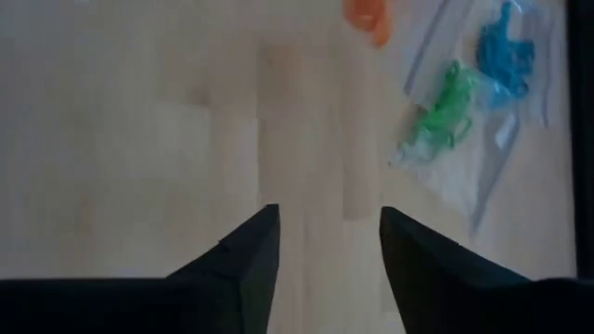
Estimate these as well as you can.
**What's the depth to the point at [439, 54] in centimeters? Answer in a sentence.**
The point at [439, 54] is at a depth of 35.7 centimeters.

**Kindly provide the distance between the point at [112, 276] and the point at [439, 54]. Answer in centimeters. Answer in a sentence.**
The point at [112, 276] and the point at [439, 54] sit about 40.2 centimeters from each other.

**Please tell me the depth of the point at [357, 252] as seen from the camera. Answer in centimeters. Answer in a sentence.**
The range from the camera to the point at [357, 252] is 30.7 centimeters.

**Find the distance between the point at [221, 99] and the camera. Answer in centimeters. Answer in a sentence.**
The image puts the point at [221, 99] at a depth of 26.5 centimeters.

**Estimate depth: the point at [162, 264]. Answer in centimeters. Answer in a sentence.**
Seen from the camera, the point at [162, 264] lies at a depth of 24.4 centimeters.

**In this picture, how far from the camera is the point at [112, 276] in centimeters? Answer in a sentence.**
The estimated depth of the point at [112, 276] from the camera is 23.1 centimeters.

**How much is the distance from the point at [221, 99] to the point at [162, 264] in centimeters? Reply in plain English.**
Straight-line distance, the point at [221, 99] to the point at [162, 264]: 14.7 centimeters.

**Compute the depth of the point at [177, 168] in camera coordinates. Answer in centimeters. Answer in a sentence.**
The camera is separated from the point at [177, 168] by 25.1 centimeters.

